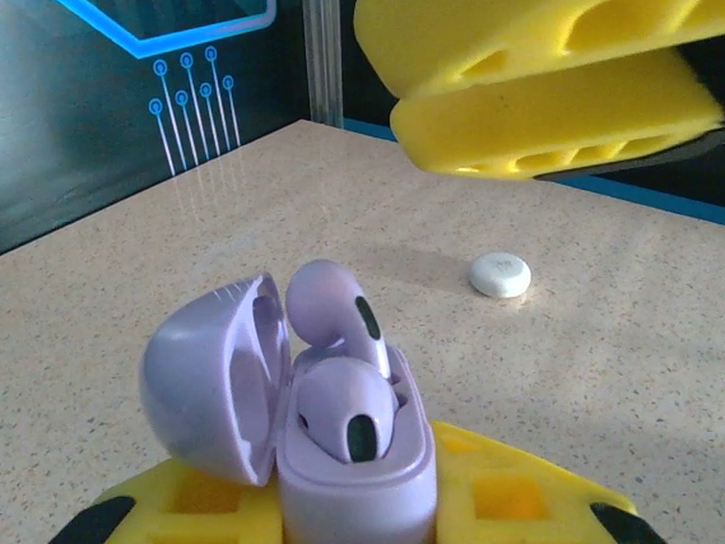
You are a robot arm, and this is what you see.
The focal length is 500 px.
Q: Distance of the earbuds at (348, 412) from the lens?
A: 5.8 centimeters
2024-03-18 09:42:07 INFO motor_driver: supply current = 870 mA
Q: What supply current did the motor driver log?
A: The motor driver logged a supply current of 870 mA.
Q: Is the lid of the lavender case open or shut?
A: The lid of the lavender case is open.
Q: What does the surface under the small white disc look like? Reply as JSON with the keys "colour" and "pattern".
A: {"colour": "beige", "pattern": "speckled"}
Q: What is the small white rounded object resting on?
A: The speckled countertop
